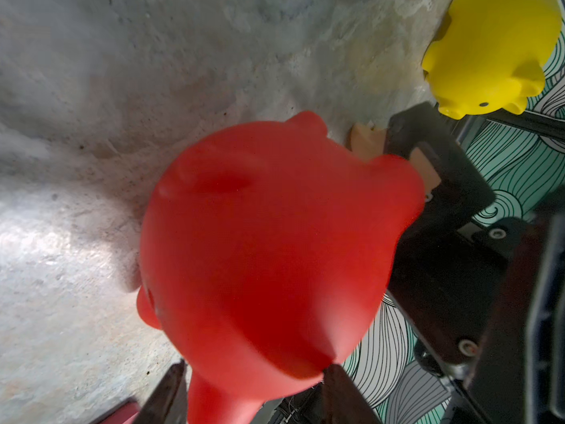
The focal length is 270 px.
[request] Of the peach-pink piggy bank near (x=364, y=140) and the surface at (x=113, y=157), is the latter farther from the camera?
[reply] nope
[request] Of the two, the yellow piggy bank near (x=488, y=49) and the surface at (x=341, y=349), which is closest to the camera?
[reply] the surface at (x=341, y=349)
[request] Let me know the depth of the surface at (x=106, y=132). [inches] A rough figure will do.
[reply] approximately 4 inches
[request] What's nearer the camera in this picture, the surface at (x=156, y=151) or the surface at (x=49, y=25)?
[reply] the surface at (x=49, y=25)
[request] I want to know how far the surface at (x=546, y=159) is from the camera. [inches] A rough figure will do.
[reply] approximately 30 inches
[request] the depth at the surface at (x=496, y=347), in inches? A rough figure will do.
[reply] approximately 4 inches
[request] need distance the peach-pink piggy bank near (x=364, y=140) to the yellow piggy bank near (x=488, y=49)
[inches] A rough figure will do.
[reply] approximately 6 inches
